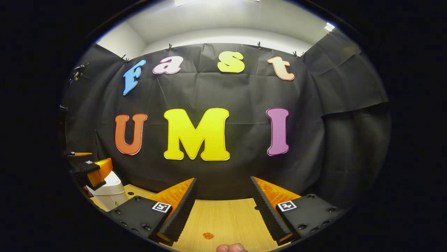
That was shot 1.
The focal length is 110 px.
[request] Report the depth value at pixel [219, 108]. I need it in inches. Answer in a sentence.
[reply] That's 22.7 in.
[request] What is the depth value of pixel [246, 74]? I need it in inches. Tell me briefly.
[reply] About 26.1 in from the camera.
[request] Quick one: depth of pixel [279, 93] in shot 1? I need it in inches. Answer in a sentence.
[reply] It's 25.3 in away.
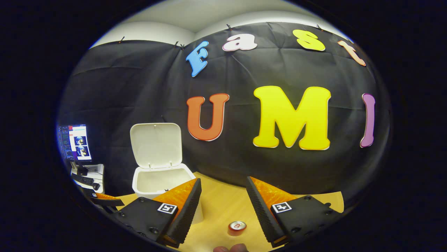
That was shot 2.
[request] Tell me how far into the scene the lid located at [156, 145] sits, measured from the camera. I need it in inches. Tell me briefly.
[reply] Maybe 14.2 in.
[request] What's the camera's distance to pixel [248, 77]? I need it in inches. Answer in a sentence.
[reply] Its depth is about 18.9 in.
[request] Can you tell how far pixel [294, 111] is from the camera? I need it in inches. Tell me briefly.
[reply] 14.8 in, roughly.
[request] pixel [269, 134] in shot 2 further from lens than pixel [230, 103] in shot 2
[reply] No.
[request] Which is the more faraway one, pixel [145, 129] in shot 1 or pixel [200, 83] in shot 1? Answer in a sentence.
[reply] Pixel [200, 83] in shot 1 sits farther back.
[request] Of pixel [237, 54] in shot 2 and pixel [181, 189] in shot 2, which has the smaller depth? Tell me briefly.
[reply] Going with pixel [181, 189] in shot 2.
